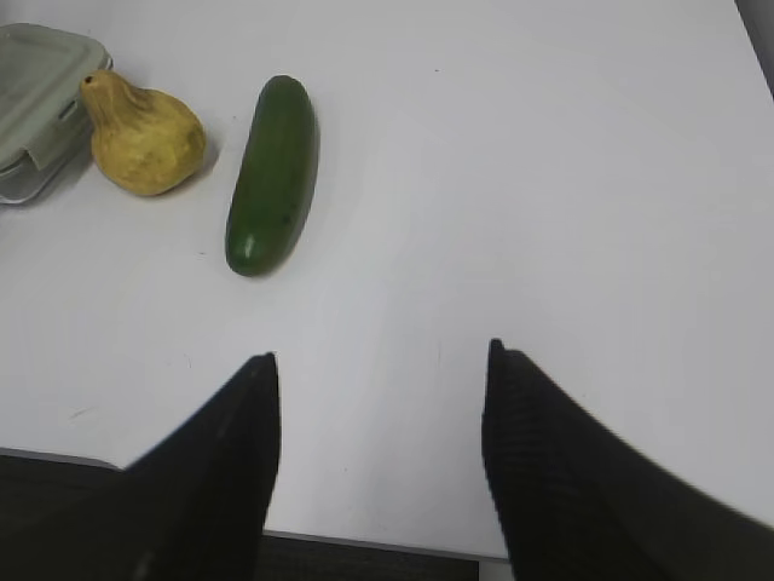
the cucumber grasp width (m): 0.053
